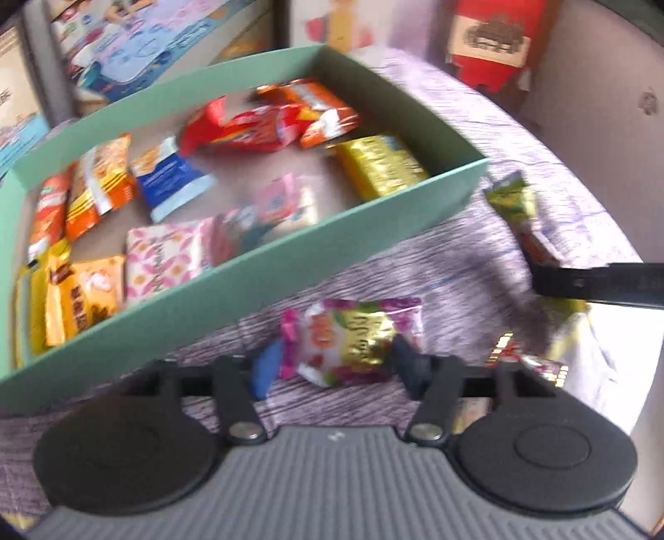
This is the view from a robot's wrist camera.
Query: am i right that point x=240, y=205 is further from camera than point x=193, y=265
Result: Yes
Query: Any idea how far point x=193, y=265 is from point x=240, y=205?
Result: About 2.5 in
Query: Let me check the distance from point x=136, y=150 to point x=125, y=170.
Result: About 2.0 in
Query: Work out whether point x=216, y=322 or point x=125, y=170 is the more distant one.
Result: Point x=125, y=170
